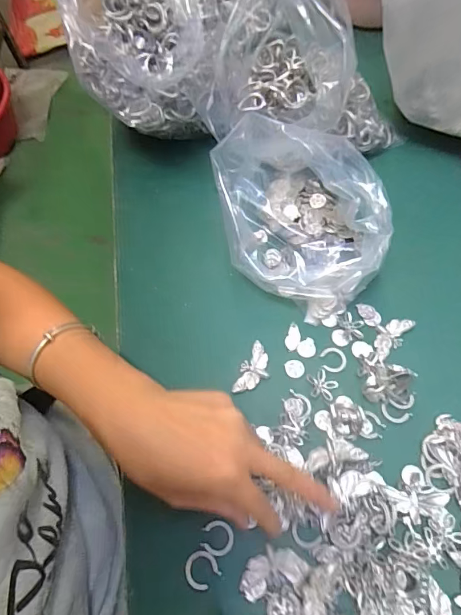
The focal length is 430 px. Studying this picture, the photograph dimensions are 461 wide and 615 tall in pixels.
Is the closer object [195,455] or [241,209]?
[195,455]

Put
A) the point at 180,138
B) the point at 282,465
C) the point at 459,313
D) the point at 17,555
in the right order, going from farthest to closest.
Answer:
the point at 180,138
the point at 459,313
the point at 282,465
the point at 17,555

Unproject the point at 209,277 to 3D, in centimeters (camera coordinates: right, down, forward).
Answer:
(-2.0, -2.8, 39.6)

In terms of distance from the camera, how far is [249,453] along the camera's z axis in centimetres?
26.4

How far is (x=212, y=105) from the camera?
1.325 feet

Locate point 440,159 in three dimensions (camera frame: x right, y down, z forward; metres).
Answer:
(0.223, -0.158, 0.452)

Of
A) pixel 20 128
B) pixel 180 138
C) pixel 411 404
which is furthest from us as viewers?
pixel 20 128

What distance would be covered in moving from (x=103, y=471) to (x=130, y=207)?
0.849ft

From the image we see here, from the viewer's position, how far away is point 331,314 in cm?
37.2

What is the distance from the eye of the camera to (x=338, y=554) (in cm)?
29.1

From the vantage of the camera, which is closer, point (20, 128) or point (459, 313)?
point (459, 313)

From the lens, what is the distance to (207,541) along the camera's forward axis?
0.30 metres

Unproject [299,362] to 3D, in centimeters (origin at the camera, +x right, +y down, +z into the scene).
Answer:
(5.8, 4.6, 35.8)

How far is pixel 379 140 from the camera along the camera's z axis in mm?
440

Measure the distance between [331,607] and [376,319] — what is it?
215 millimetres

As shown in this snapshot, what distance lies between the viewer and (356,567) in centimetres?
28.6

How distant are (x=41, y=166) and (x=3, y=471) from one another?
55.66 inches

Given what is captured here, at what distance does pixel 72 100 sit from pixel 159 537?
5.195 feet

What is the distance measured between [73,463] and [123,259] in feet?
0.63

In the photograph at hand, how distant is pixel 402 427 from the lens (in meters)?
0.33

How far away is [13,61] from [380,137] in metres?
1.58

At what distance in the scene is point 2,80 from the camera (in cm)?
147.8

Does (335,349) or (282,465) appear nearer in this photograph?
(282,465)
